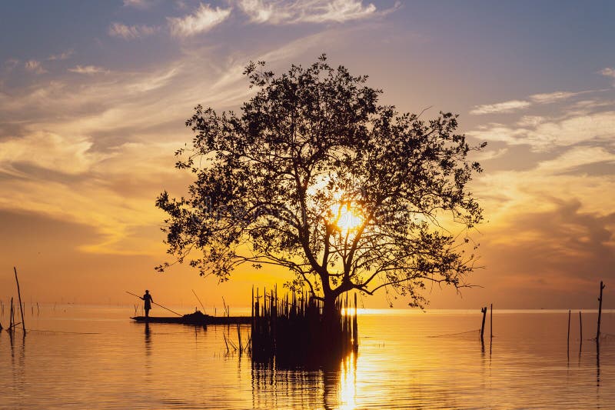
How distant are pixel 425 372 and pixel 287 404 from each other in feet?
35.4

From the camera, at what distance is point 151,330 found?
61.9 metres

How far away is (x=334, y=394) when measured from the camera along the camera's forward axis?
2298cm

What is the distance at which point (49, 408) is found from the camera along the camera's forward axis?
19.9m

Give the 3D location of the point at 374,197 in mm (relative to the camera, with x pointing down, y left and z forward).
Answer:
(-348, -3047, 33500)

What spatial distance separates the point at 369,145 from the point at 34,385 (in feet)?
55.9

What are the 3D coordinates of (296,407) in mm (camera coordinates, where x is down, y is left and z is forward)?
(5646, 311, 20656)

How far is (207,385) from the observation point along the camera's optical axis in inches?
988

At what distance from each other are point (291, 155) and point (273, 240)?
411 cm

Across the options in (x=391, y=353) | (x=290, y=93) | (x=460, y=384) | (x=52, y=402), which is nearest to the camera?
(x=52, y=402)

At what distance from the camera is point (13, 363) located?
32.1m

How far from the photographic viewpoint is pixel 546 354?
44.5 meters

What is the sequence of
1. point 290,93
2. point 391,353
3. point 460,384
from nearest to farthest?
point 460,384 < point 290,93 < point 391,353

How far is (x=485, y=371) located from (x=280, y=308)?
30.2ft

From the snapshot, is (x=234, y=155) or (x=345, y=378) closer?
(x=345, y=378)

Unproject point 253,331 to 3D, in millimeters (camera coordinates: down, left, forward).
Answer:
(5713, 2441, 33312)

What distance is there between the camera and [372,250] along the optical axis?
34625 mm

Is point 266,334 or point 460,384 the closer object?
point 460,384

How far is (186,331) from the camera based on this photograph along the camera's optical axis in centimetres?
6144

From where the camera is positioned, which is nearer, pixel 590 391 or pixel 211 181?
pixel 590 391

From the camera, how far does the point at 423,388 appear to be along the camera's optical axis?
82.1ft

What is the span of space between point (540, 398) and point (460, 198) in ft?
40.7

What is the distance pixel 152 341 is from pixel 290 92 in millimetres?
22821
